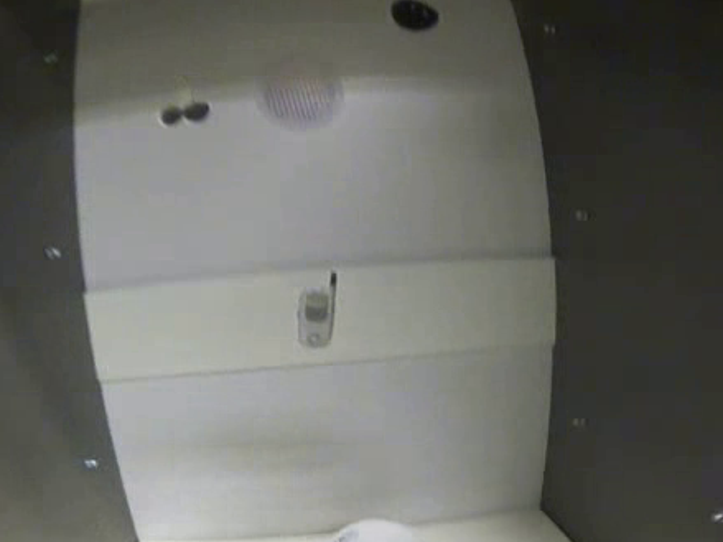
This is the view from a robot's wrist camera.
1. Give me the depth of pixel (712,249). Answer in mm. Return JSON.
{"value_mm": 213}
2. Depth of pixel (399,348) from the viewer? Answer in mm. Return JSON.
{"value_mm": 373}
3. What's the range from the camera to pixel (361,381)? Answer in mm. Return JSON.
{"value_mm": 369}
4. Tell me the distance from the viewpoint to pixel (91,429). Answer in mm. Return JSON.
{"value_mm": 311}
